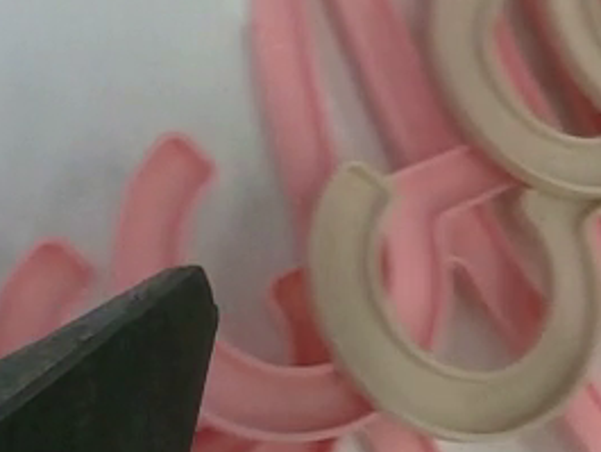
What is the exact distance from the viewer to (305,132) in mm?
265

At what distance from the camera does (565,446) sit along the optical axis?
0.851 feet

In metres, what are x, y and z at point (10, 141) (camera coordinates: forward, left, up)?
(0.249, 0.066, 0.020)

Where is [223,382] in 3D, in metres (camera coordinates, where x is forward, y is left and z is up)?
(0.216, 0.015, -0.033)

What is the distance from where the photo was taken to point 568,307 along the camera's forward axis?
24.1 centimetres

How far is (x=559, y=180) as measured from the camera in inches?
9.68

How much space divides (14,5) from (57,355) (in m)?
0.166

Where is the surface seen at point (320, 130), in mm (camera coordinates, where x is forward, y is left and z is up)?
(266, -6, 26)

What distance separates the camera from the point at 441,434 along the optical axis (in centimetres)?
22.1

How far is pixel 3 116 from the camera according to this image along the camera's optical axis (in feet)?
0.821

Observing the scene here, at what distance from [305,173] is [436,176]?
35mm

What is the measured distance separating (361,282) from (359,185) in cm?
2.4

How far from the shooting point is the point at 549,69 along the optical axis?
0.274 m

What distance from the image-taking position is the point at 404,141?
0.845ft

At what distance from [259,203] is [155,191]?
0.141 ft

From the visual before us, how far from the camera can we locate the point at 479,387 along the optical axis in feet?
0.742
